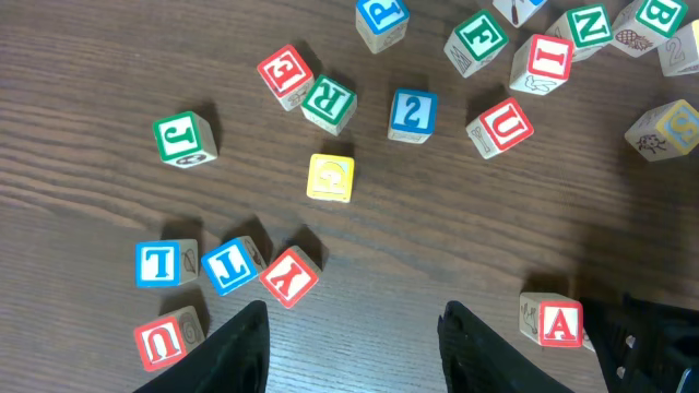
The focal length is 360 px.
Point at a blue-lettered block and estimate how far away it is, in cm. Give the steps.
Position in the image: (413, 112)
Edge pixels: (409, 142), (416, 90)
Apparent size = sqrt((416 - 409)^2 + (142 - 90)^2) = 52 px
Actual size ≈ 3.7 cm
Distance from the camera = focal length * actual size / apparent size = 360 * 3.7 / 52 = 25.6 cm
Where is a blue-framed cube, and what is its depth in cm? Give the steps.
Position in the image: (234, 263)
Edge pixels: (222, 244), (244, 283)
Apparent size = sqrt((244 - 222)^2 + (283 - 244)^2) = 45 px
Actual size ≈ 3.0 cm
Distance from the camera = focal length * actual size / apparent size = 360 * 3.0 / 45 = 24.0 cm
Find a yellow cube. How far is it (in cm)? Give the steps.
Position in the image: (331, 170)
Edge pixels: (328, 200), (333, 156)
Apparent size = sqrt((333 - 328)^2 + (200 - 156)^2) = 44 px
Actual size ≈ 3.1 cm
Distance from the camera = focal length * actual size / apparent size = 360 * 3.1 / 44 = 25.4 cm
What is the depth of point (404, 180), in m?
0.275
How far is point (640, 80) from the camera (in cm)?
28.1
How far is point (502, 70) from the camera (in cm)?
28.1
